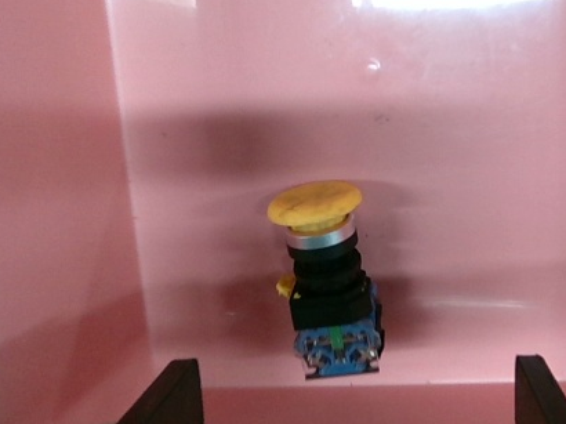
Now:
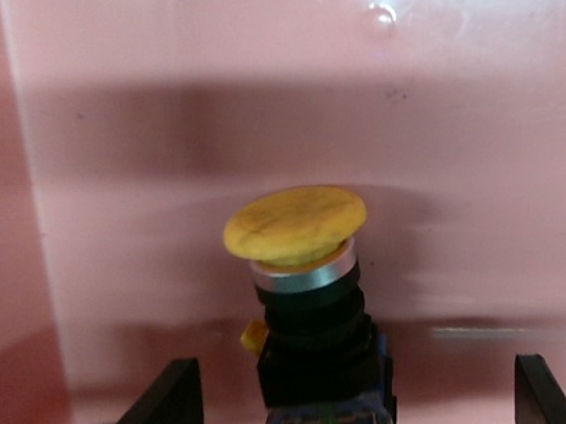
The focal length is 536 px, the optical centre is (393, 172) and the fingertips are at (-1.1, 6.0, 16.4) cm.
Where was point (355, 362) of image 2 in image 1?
[355, 298]
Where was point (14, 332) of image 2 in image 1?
[118, 285]
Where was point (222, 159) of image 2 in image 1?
[263, 163]
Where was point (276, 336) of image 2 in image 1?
[301, 281]
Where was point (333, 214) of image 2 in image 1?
[340, 197]
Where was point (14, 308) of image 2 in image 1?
[116, 272]
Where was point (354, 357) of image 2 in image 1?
[354, 295]
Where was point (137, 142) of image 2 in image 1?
[203, 153]
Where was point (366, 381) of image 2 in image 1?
[362, 311]
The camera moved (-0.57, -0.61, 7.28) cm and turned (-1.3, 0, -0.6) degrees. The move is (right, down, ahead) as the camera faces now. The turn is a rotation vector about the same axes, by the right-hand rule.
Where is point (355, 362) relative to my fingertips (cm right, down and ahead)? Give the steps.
In image 1: (355, 298)
Lens distortion: small
Corrected for the turn = (355, 298) rotated by (1.3, 0, 0.6) degrees = (354, 285)
Parallax in y = 285 - 362 = -77 px
Pixels from centre = 285 - 172 = 113 px
Depth = (focal length × move down - pixels from centre × move ahead) / parallax = (536 × (-0.61) - 113 × 7.28) / (-77) = (-326.96 - 822.64) / (-77) = -1149.6 / (-77) = 14.9 cm
Right of the camera = (x - centre x) × depth / focal length = (355 - 393) × 14.9 / 536 = -1.1 cm
Down from the camera = (y - centre y) × depth / focal length = (362 - 172) × 14.9 / 536 = 5.3 cm
From the fingertips = (right, down, depth) - fingertips = (-1.1, 5.3, 14.9) - (-1.1, 6.0, 16.4) = (0.0, -0.7, -1.5) cm
Is that point where the fingertips would close? yes
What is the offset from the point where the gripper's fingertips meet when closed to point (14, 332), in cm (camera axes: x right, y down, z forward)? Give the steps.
In image 1: (118, 285)
Lens distortion: small
Corrected for the turn = (118, 285) rotated by (1.3, 0, 0.6) degrees = (118, 269)
Parallax in x = 118 - 14 = 104 px
Pixels from centre = 118 - 393 = -275 px
Depth = (focal length × move right - pixels from centre × move ahead) / parallax = (536 × (-0.57) - (-275) × 7.28) / 104 = (-305.52 - (-2002)) / 104 = 1696.48 / 104 = 16.3 cm
Right of the camera ≈ -11.7 cm
Down from the camera ≈ 4.9 cm
From the fingertips = (right, down, depth) - fingertips = (-11.7, 4.9, 16.3) - (-1.1, 6.0, 16.4) = (-10.6, -1.1, -0.1) cm
Is that point where the fingertips would close? no
